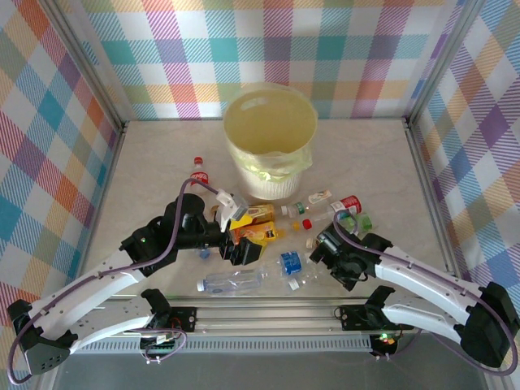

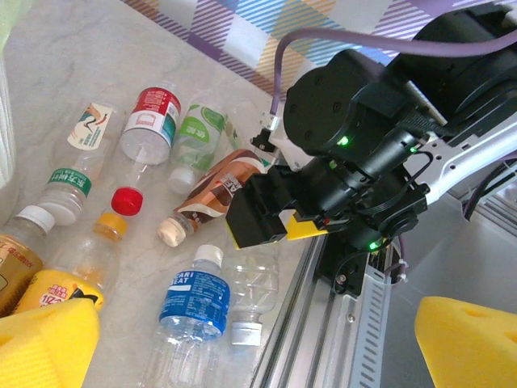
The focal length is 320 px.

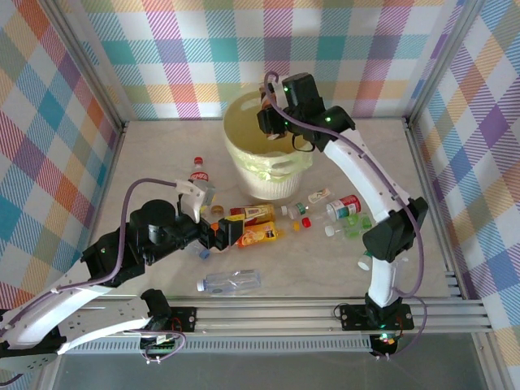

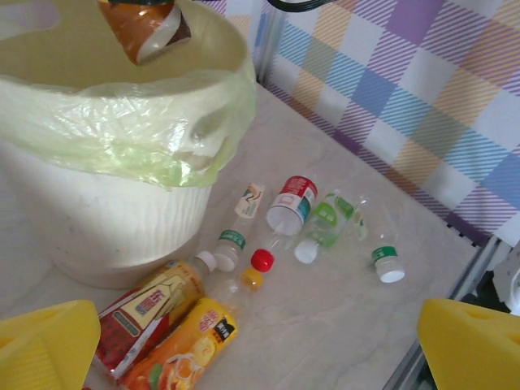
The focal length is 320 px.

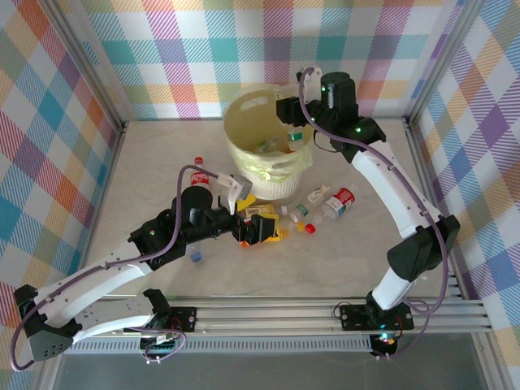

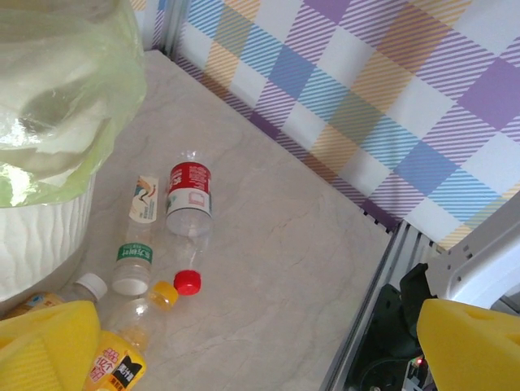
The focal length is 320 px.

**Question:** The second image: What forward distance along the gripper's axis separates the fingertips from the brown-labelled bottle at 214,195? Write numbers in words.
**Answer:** twenty-eight centimetres

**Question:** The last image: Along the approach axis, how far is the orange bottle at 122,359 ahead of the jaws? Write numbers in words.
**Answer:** twelve centimetres

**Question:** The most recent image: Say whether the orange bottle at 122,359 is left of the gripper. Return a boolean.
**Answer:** true

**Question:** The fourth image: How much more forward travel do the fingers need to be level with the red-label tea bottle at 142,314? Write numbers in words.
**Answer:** nineteen centimetres

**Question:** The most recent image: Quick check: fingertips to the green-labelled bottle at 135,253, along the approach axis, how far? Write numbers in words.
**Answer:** twenty-three centimetres

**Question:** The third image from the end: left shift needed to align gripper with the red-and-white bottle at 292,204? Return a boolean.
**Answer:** false

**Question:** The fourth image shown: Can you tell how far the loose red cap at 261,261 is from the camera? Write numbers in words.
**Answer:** forty-five centimetres

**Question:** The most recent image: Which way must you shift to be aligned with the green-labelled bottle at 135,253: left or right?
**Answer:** left

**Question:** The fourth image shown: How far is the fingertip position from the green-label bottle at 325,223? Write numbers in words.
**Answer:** forty-four centimetres

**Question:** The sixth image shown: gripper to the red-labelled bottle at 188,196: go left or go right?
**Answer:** left

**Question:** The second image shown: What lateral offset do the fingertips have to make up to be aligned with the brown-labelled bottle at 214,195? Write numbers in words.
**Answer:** left by five centimetres

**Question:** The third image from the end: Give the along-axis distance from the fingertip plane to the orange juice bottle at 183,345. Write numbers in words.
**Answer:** seventeen centimetres

